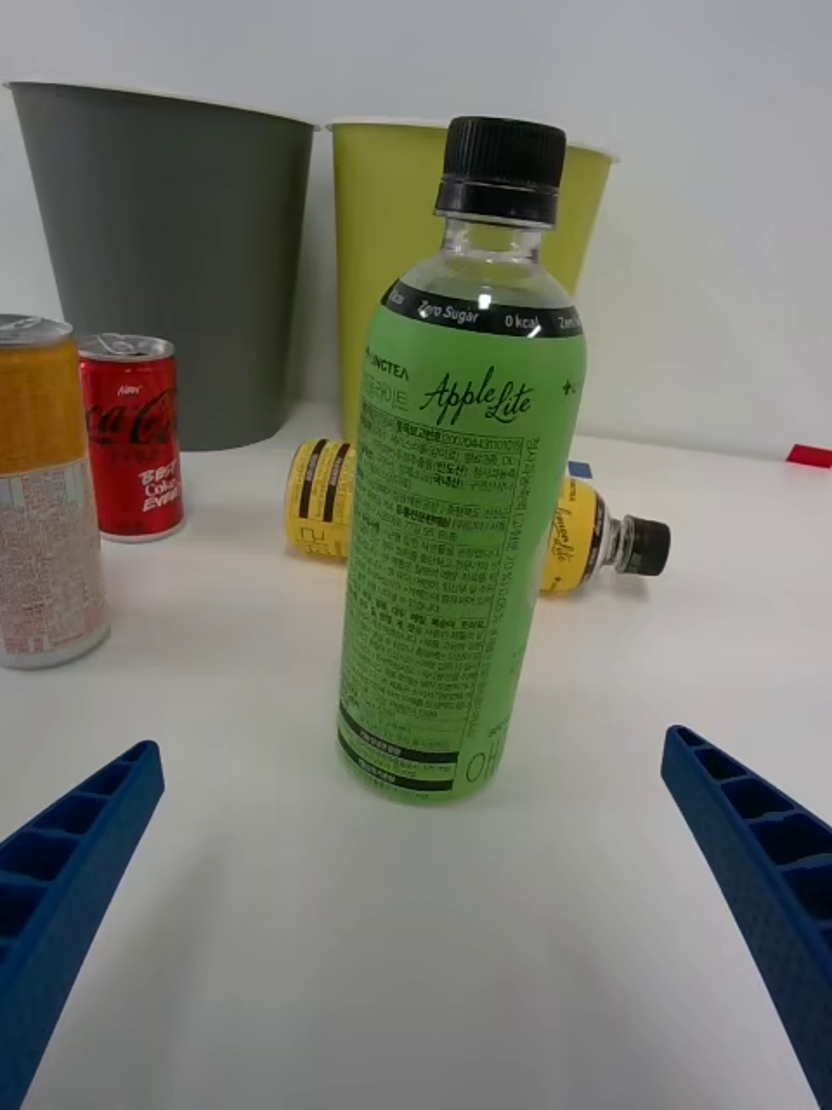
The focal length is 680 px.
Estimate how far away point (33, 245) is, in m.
0.583
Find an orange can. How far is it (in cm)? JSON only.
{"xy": [44, 495], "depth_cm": 24.8}
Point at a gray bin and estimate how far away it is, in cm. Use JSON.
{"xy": [174, 261], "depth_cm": 44.1}
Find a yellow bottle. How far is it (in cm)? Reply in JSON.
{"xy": [590, 529], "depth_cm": 35.0}
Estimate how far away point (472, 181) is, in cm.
16.3
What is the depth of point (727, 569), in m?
0.436
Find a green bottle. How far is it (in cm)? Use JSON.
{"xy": [465, 521], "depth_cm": 18.3}
